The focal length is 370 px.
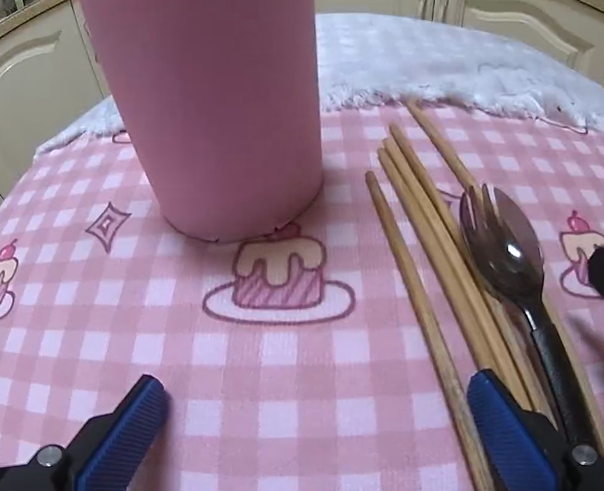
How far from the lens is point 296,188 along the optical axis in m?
0.150

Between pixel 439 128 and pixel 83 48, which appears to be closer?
pixel 439 128

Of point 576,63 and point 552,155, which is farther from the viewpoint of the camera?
point 576,63

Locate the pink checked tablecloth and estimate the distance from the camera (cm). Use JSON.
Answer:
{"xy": [286, 447], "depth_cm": 10.0}

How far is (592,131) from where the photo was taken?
0.669 feet

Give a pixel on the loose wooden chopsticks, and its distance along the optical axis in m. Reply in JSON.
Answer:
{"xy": [435, 256], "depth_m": 0.137}

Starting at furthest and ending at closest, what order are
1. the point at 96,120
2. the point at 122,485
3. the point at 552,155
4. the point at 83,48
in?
the point at 83,48
the point at 96,120
the point at 552,155
the point at 122,485

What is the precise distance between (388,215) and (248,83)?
8.1cm

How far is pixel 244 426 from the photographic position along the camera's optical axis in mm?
105

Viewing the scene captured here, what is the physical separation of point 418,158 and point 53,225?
0.199 m

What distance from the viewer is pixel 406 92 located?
0.701ft

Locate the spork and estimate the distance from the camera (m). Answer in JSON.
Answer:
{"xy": [509, 255], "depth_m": 0.118}

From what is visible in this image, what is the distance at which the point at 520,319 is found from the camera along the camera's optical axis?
0.390 feet

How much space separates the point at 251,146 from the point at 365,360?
8.1 centimetres

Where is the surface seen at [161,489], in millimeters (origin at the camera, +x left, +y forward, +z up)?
(45, 91, -75)

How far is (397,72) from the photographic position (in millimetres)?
237

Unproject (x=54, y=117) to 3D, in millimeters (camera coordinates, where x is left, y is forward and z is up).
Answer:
(724, 859, 386)

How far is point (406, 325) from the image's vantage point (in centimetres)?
12.3

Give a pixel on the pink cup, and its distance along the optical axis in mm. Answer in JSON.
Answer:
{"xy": [215, 99], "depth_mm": 105}

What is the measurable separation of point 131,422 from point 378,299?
92 millimetres

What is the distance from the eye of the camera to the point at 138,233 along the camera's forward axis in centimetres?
16.0
